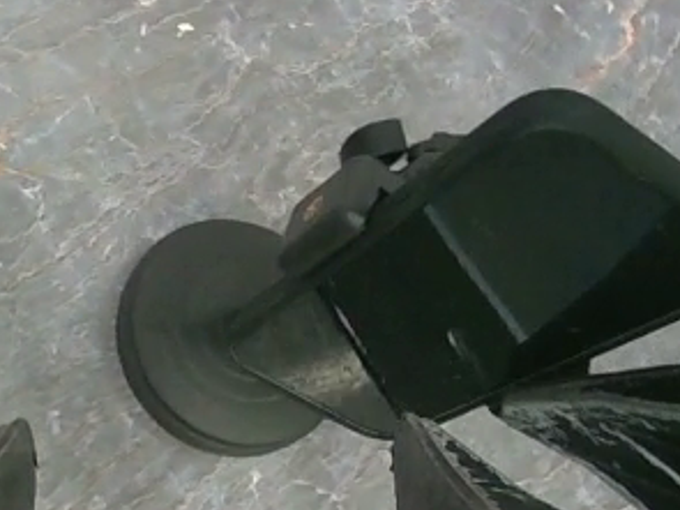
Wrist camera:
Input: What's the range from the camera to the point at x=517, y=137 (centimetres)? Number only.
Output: 22.9
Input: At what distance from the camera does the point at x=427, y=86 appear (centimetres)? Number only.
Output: 54.1
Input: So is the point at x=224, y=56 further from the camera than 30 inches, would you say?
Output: no
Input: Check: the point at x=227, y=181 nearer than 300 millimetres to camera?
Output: no
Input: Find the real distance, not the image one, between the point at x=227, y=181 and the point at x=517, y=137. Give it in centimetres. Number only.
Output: 24.6
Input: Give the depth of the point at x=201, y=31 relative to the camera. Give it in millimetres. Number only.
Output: 480
